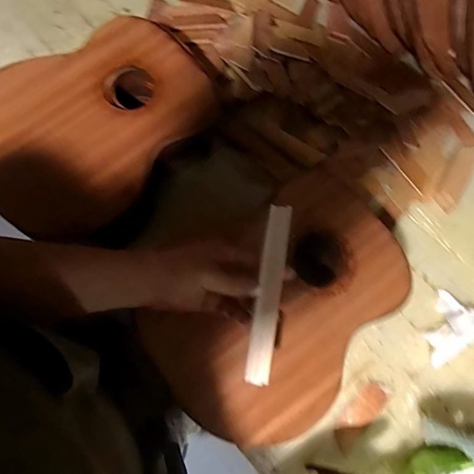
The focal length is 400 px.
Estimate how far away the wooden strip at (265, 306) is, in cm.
39.7
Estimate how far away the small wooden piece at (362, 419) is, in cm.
51.5
